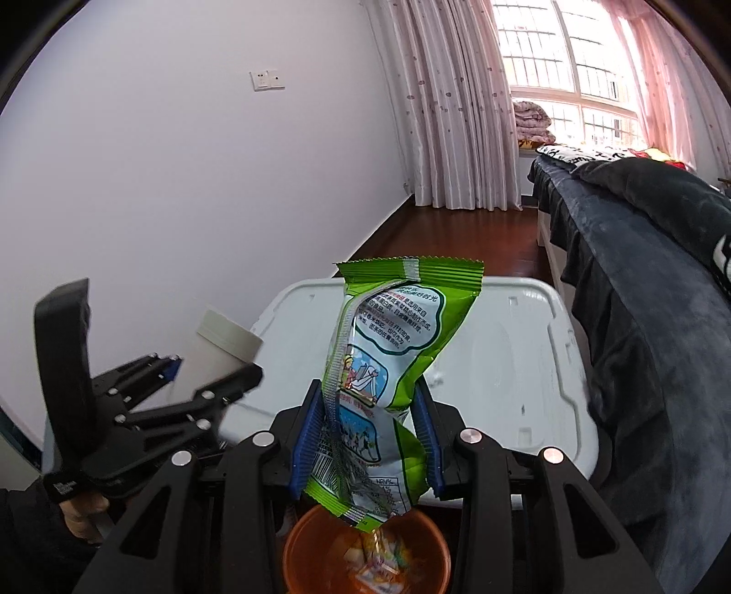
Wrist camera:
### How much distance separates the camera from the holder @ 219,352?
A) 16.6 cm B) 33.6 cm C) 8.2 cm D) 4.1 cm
A) 16.6 cm

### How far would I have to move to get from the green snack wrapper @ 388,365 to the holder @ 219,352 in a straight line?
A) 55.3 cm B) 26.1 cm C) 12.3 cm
C) 12.3 cm

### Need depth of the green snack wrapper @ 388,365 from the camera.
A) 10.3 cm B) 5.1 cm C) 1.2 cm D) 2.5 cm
A) 10.3 cm

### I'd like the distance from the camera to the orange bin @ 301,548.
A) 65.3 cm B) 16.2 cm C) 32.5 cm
C) 32.5 cm

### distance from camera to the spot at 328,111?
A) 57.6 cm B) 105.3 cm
B) 105.3 cm

